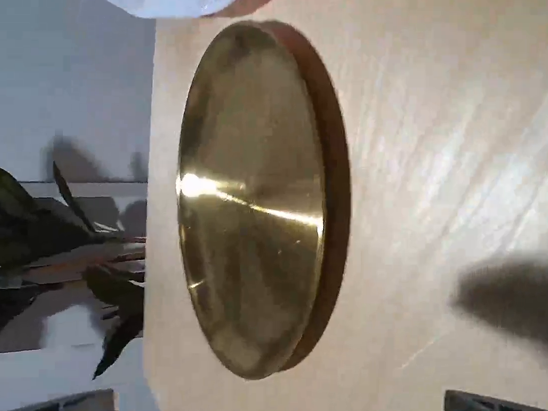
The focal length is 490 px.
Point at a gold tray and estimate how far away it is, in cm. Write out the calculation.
Position in the image: (253, 172)
Opposite edges: (247, 22), (257, 378)
Apparent span = sqrt((257 - 247)^2 + (378 - 22)^2) = 356 px
Actual span: about 22.2 cm
Depth = focal length * actual span / apparent span = 490 * 22.2 / 356 = 30.6 cm
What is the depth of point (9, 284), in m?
1.22
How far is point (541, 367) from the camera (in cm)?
15.2
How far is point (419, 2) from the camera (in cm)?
18.6
